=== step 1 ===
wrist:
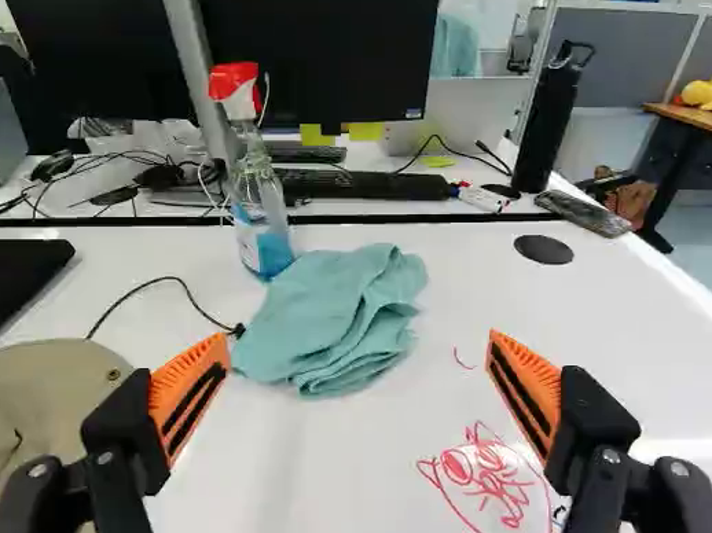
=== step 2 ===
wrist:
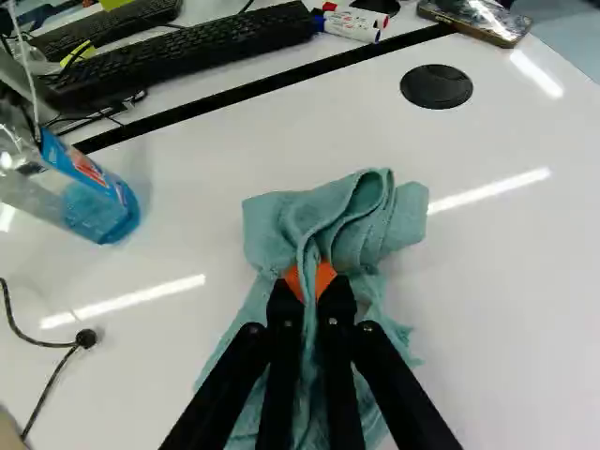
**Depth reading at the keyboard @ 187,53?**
~345 mm.

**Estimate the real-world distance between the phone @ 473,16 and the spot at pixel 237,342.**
~524 mm.

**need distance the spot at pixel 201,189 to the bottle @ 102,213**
~99 mm.

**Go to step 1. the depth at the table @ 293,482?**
~261 mm.

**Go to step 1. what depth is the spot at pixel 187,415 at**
~139 mm.

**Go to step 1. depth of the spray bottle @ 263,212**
~416 mm.

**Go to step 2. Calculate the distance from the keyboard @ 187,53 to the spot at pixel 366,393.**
~489 mm.

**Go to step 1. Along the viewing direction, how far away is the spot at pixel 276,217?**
~429 mm.

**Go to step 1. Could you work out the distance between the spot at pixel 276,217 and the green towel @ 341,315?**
~160 mm.

